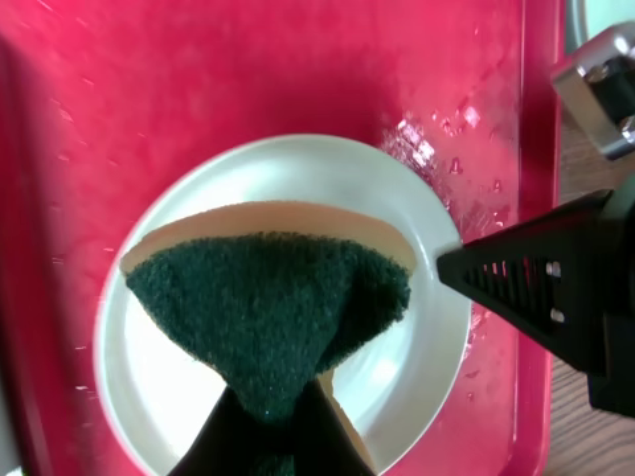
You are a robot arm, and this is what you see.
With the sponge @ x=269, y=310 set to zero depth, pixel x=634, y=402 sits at 8 cm.
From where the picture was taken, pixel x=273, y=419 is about 7 cm away.
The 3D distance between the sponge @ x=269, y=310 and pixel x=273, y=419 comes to 2 cm.
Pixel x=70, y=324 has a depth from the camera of 18 cm.
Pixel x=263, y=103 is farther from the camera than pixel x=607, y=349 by 4 cm.
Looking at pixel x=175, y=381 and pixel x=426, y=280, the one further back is pixel x=426, y=280.
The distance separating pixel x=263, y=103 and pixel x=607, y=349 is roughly 17 cm.
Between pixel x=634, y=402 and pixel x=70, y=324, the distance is 21 cm.
